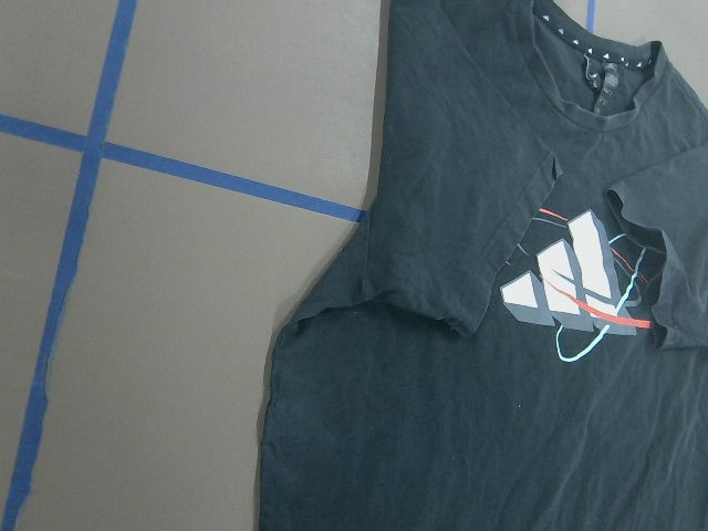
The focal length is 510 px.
How far off is the surface at (x=386, y=295) from whoever took this picture?
Answer:
The surface at (x=386, y=295) sits about 369 mm away.
Need depth of the surface at (x=439, y=281) from the camera.
Answer:
The camera is 398 mm from the surface at (x=439, y=281).
Tell me the distance between the camera and the surface at (x=38, y=511).
Answer:
Depth: 276 mm.
How much further away from here is the surface at (x=282, y=382) than the surface at (x=11, y=378)?
Answer:
It's 65 mm farther away.
The surface at (x=439, y=281) to the surface at (x=141, y=472), how far?
Answer:
Somewhere around 240 mm.
How much distance separates the camera from the surface at (x=165, y=413)?
Answer:
It's 308 mm away.
The surface at (x=141, y=472) — depth?
Answer:
Depth: 300 mm.
